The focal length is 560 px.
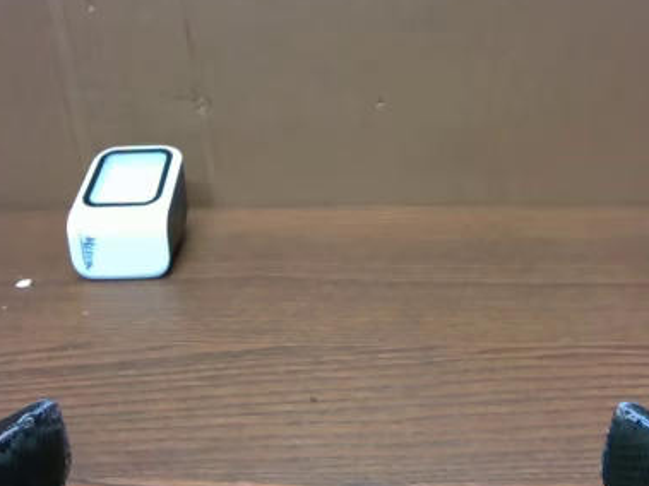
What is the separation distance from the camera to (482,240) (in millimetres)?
557

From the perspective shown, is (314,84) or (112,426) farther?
(314,84)

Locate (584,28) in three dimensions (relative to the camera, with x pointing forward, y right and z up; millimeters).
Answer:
(544, 261, 215)

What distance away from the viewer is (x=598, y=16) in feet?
1.766

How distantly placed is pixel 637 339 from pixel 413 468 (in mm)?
210

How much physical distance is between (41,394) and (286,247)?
255mm

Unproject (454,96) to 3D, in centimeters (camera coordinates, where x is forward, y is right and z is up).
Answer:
(58.4, 13.9, 15.6)

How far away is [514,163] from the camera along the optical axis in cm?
61.4

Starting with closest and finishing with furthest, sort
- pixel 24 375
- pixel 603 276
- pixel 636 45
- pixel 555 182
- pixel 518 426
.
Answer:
pixel 518 426
pixel 24 375
pixel 603 276
pixel 636 45
pixel 555 182

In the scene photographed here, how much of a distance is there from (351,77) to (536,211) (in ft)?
0.824

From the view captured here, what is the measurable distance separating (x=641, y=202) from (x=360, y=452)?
0.484 metres

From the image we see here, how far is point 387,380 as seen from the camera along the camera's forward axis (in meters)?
0.378

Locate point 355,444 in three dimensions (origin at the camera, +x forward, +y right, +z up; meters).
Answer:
(0.330, 0.018, -0.119)

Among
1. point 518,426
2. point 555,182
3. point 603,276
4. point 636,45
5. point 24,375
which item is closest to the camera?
point 518,426

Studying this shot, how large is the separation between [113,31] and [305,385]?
16.89 inches

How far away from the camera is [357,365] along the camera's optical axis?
1.290 feet

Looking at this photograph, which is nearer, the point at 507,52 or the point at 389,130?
the point at 507,52

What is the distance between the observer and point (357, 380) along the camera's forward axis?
0.379 m

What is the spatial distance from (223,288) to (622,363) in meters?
0.319

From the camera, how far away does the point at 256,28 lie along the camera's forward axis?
566 mm

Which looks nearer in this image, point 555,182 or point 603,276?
point 603,276

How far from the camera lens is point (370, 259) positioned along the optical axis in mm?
528

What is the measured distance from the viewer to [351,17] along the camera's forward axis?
555mm
